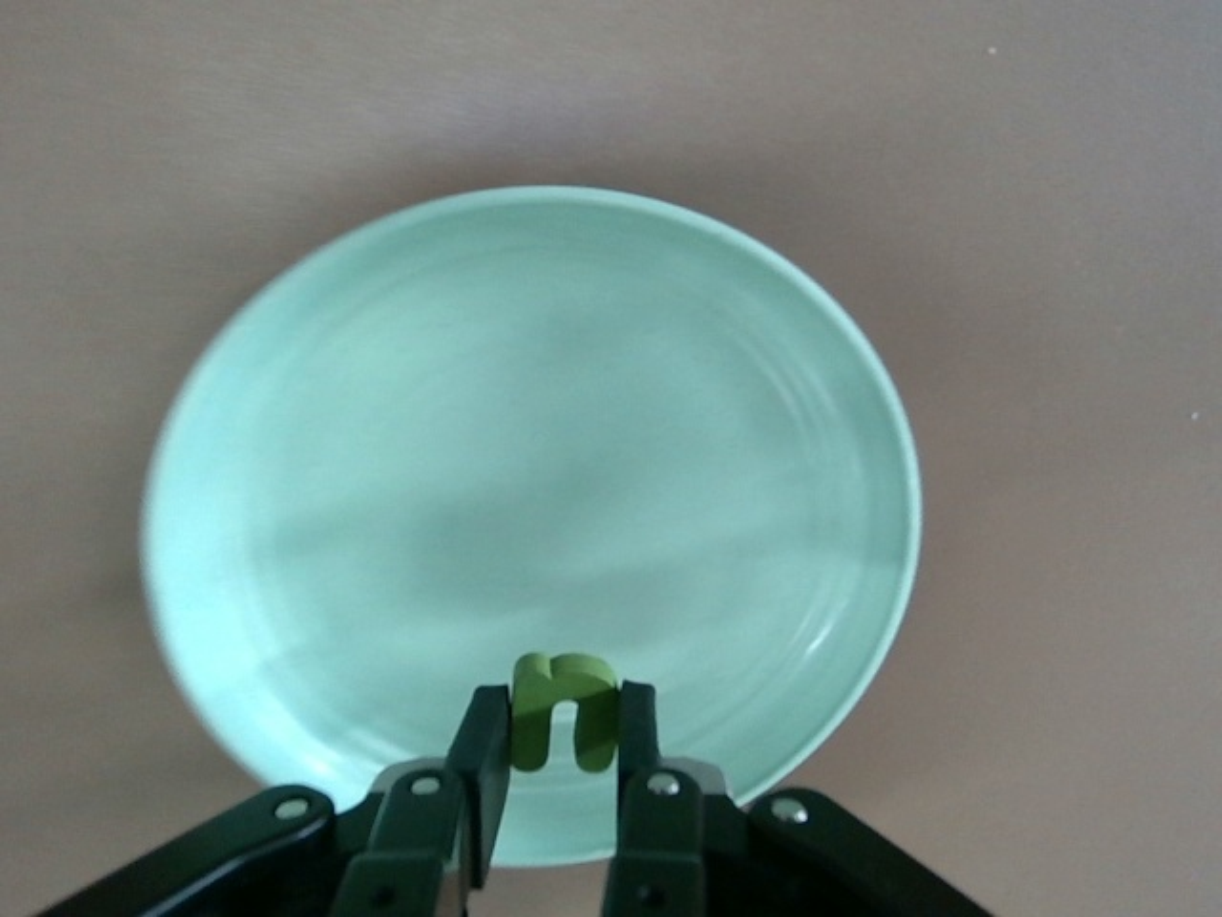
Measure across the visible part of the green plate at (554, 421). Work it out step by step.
Real span ≈ 18.8 cm
Opposite edges: (148, 502), (918, 488)
Apparent span = √((918 - 148)² + (502 - 488)²) = 770 px
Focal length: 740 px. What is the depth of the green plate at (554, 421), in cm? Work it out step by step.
Distance = focal length × real span / apparent span = 740 × 18.8 / 770 = 18.1 cm
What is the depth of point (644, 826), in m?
0.107
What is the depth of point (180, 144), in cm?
16.7
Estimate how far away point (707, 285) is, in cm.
18.3
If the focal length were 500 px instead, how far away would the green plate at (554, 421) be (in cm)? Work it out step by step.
Distance = focal length × real span / apparent span = 500 × 18.8 / 770 = 12.2 cm
